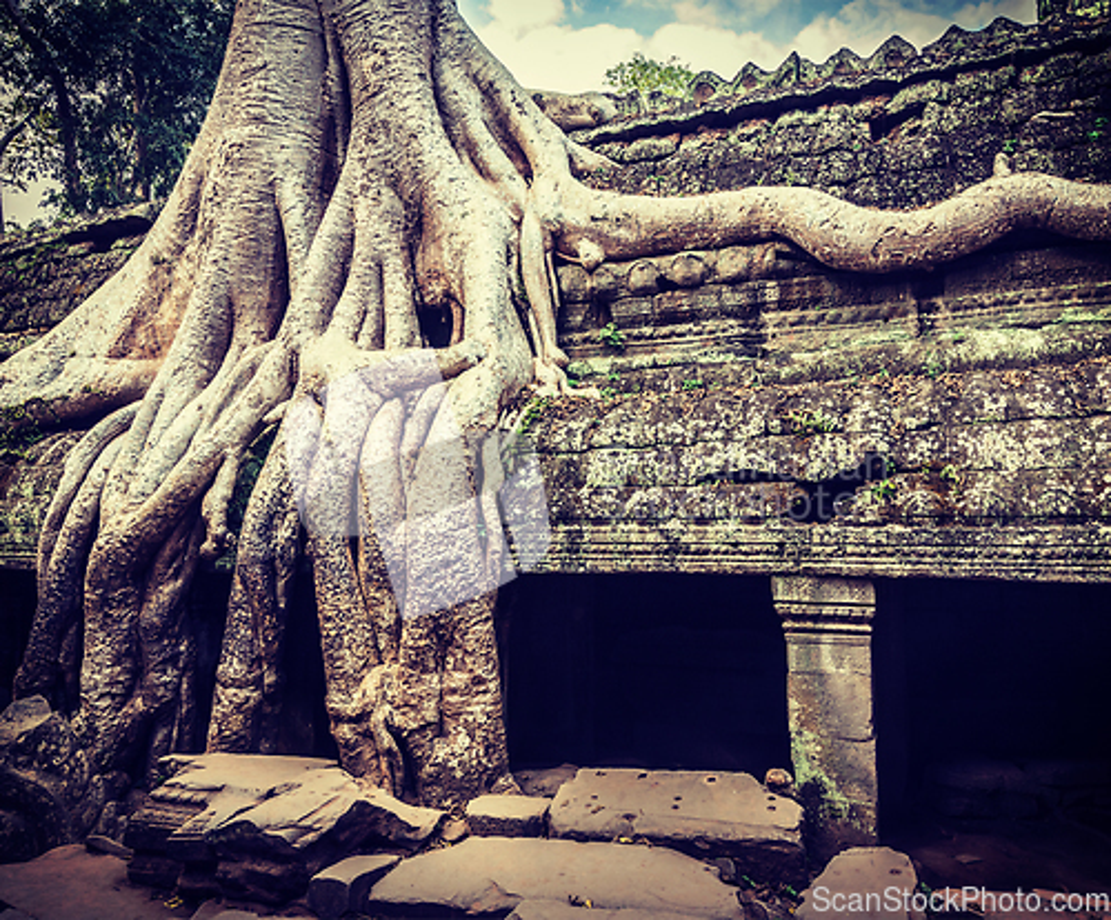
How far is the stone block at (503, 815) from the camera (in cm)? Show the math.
Endpoints: (465, 814), (546, 816)
True size: about 36.6 cm
Size in pixels = sqrt((546 - 465)^2 + (816 - 814)^2) = 81 px
Focal length: about 700 px
Depth = focal length * true size / size in pixels = 700 * 36.6 / 81 = 316.3 cm
